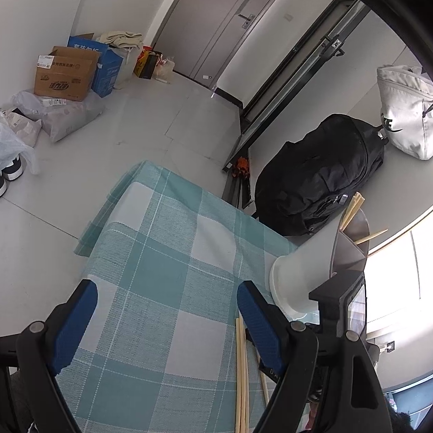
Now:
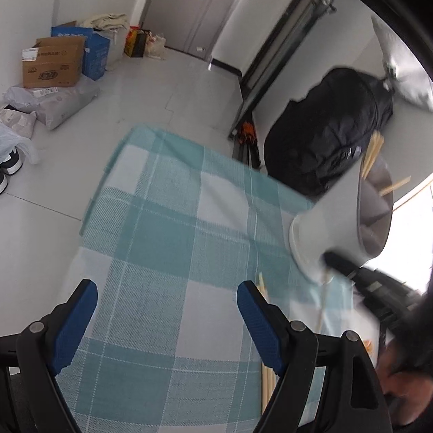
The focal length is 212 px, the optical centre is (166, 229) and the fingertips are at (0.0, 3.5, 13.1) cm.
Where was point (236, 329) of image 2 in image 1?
[216, 354]
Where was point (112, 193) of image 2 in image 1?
[120, 228]
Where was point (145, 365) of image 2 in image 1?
[139, 379]
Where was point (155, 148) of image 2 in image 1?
[159, 188]
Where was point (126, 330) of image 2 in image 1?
[125, 348]
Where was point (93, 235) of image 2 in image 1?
[102, 265]
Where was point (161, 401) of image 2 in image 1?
[150, 410]
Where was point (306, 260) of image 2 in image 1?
[282, 298]
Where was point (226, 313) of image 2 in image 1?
[209, 340]
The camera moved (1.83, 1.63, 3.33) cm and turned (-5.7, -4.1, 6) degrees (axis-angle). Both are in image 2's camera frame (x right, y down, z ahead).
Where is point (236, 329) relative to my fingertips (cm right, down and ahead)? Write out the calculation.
In image 1: (216, 354)
Lens distortion: too large to triangulate
Depth ≈ 19.0 cm
Right of the camera ≈ 7.2 cm
Down from the camera ≈ 10.1 cm
Offset = (right, down, depth) − fingertips = (7.2, 10.1, 19.0) − (0.0, 3.5, 13.1) = (7.2, 6.6, 5.9) cm
Is that point where the fingertips would close? no
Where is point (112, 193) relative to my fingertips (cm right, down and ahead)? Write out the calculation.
In image 1: (120, 228)
Lens distortion: small
Corrected for the turn = (120, 228) rotated by (5.7, 4.1, -6) degrees = (135, 211)
Parallax in x = 135 − 112 = 23 px
Pixels from centre = 135 − 166 = -31 px
Depth = (focal length × move right − pixels from centre × move ahead) / parallax = (212 × 1.83 − (-31) × 3.33) / 23 = (387.96 − (-103.23)) / 23 = 491.19 / 23 = 21.4 cm
Right of the camera ≈ -5.5 cm
Down from the camera ≈ -3.8 cm
Offset = (right, down, depth) − fingertips = (-5.5, -3.8, 21.4) − (0.0, 3.5, 13.1) = (-5.5, -7.3, 8.3) cm
Is that point where the fingertips would close? no
